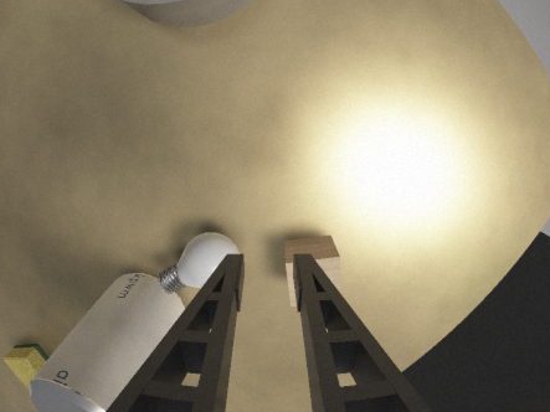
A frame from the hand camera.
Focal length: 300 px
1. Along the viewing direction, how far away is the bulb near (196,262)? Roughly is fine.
approx. 17 cm
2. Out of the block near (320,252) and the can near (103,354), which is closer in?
the can
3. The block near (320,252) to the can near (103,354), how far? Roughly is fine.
approx. 14 cm
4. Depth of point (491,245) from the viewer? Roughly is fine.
approx. 21 cm
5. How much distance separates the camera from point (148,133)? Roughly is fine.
approx. 18 cm
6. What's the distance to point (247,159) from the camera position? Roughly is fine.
approx. 19 cm
